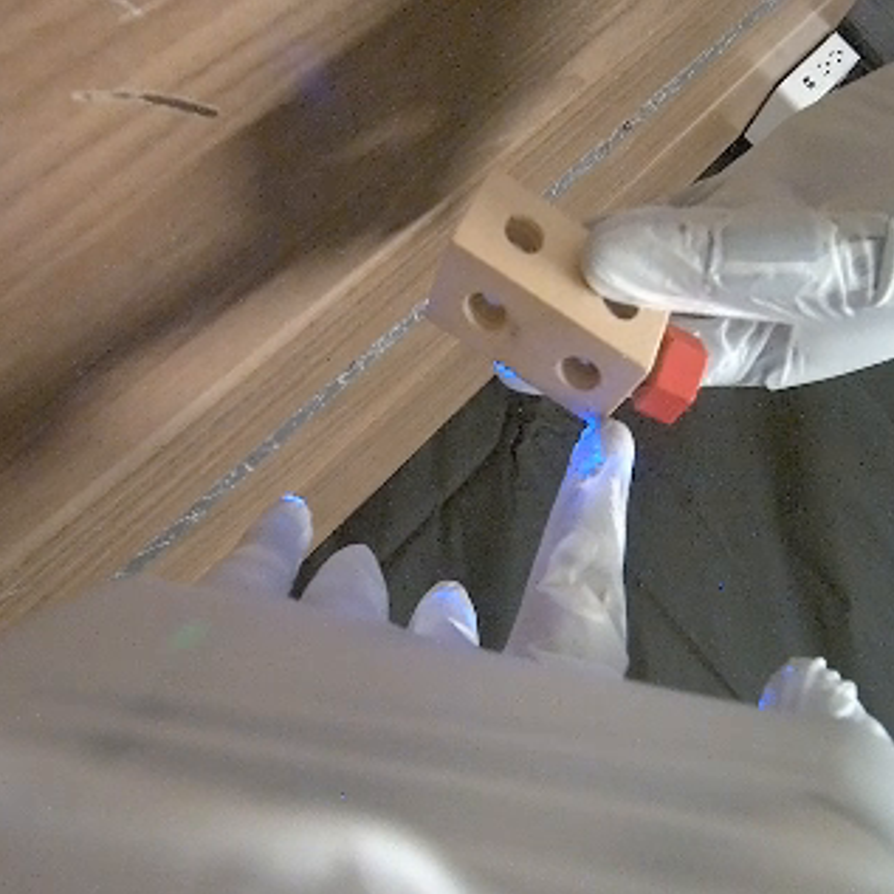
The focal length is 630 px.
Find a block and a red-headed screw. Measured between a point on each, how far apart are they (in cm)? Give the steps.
Block: at (542, 294), depth ≈ 15.6 cm
Red-headed screw: at (669, 382), depth ≈ 16.8 cm
Offset across the image ≈ 3.9 cm
Depth offset = 16.8 - 15.6 = 1.2 cm
Total distance = sqrt(offset across the image^2 + depth offset^2) = sqrt(3.9^2 + 1.2^2) = 4.1 cm
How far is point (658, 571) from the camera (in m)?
0.641
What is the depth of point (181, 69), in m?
0.138
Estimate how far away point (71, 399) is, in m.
0.184
